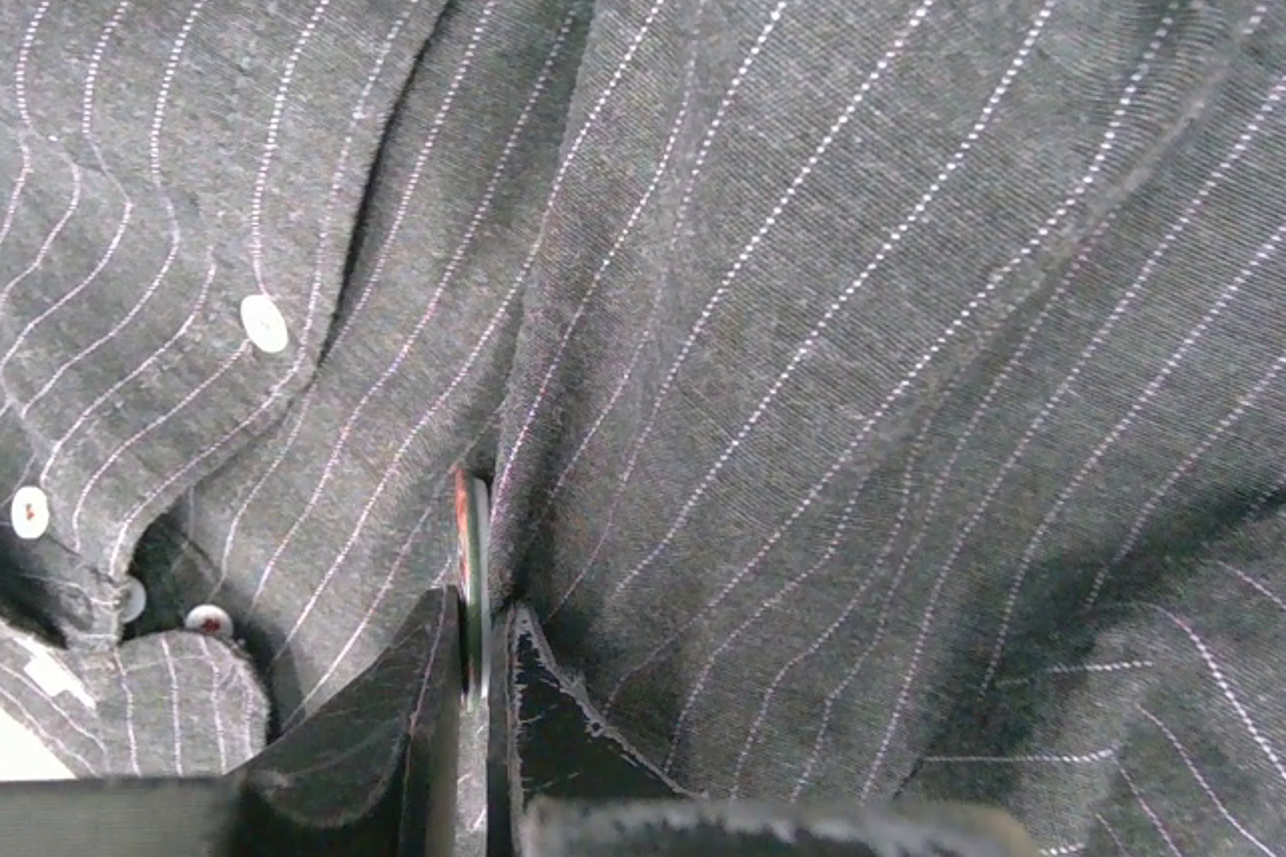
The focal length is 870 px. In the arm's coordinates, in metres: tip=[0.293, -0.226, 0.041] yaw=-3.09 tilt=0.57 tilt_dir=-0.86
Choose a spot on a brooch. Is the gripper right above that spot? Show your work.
Brooch: at (468, 530)
Spot straight below the gripper: (515, 576)
Offset right in the picture ≈ -0.004 m
Offset up in the picture ≈ 0.013 m
Picture right, in the arm's axes = (cos(yaw), sin(yaw)) = (cos(-3.09), sin(-3.09)) = (-0.999, -0.052)
Picture up, in the arm's axes = (-sin(yaw), cos(yaw)) = (0.052, -0.999)
Move = offset right × picture right + offset up × picture up = -0.004 × (-0.999, -0.052) + 0.013 × (0.052, -0.999) = (0.005, -0.013) m
New position = tip + move = (0.293, -0.226) + (0.005, -0.013) = (0.298, -0.239) m
Distance to move = √(0.005² + (-0.013)²) = 0.014 m
Lined up (within 0.02 m)? 0.014 < 0.02, so yes
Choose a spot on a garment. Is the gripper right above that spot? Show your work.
Garment: at (907, 350)
Spot straight below the gripper: (515, 576)
Offset right in the picture ≈ 0.059 m
Offset up in the picture ≈ 0.053 m
Picture right, in the arm's axes = (cos(yaw), sin(yaw)) = (cos(-3.09), sin(-3.09)) = (-0.999, -0.052)
Picture up, in the arm's axes = (-sin(yaw), cos(yaw)) = (0.052, -0.999)
Move = offset right × picture right + offset up × picture up = 0.059 × (-0.999, -0.052) + 0.053 × (0.052, -0.999) = (-0.056, -0.056) m
New position = tip + move = (0.293, -0.226) + (-0.056, -0.056) = (0.237, -0.282) m
Distance to move = √((-0.056)² + (-0.056)²) = 0.079 m
Lined up (within 0.02 m)? 0.079 ≥ 0.02, so no
